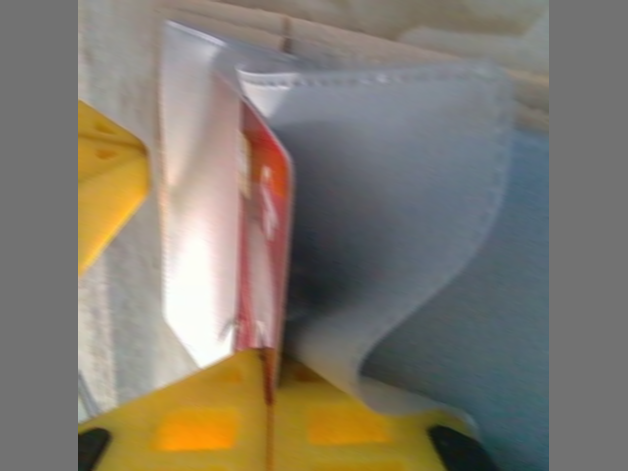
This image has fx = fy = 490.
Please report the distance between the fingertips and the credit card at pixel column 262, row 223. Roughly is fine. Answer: 32 millimeters
